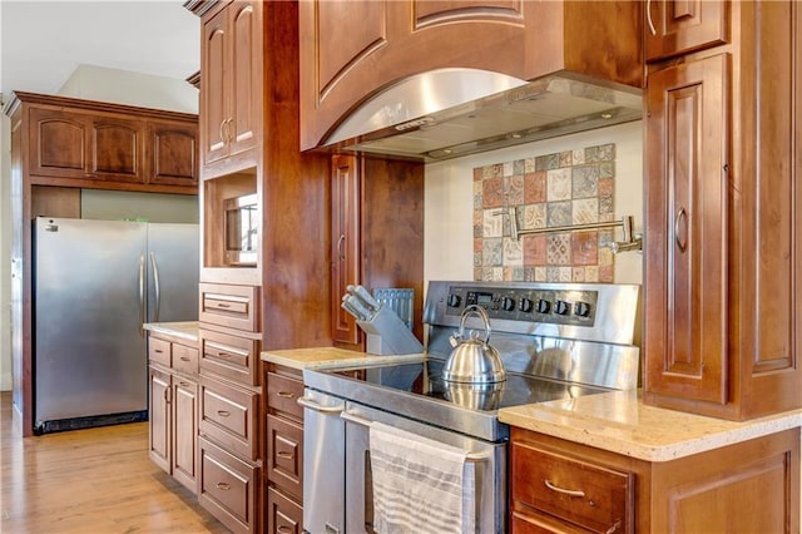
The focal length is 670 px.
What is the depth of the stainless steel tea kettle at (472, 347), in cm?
195.6
